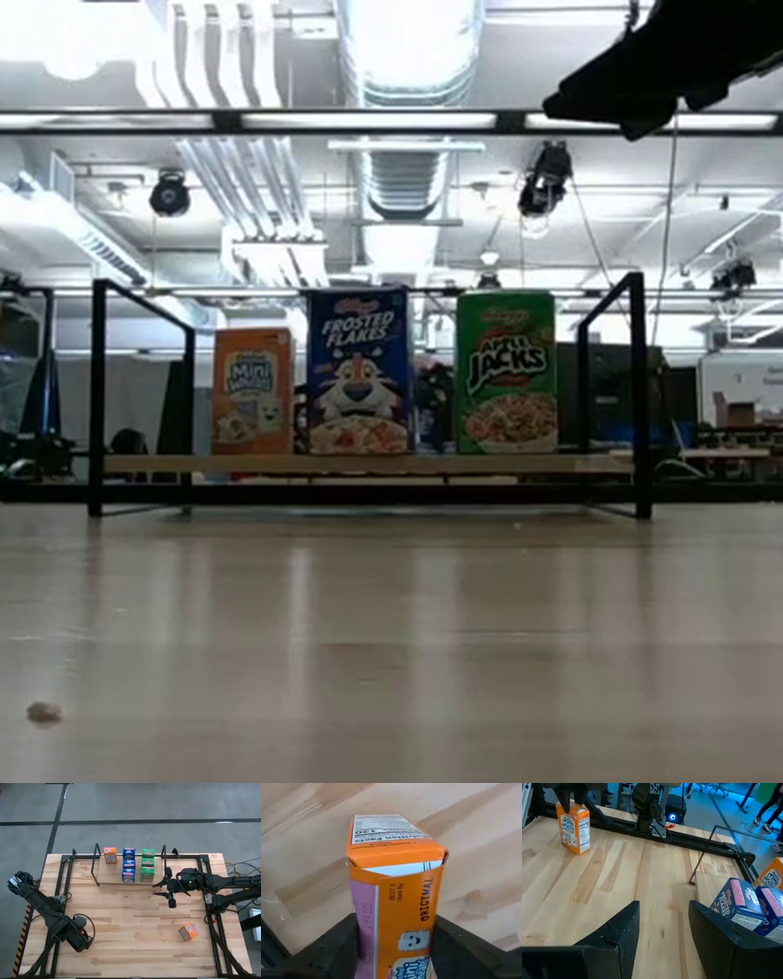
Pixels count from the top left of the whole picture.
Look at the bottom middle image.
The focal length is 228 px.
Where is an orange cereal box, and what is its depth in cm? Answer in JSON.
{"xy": [393, 901], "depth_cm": 8.7}
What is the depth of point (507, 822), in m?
0.208
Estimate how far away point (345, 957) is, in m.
0.074
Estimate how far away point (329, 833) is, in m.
0.202
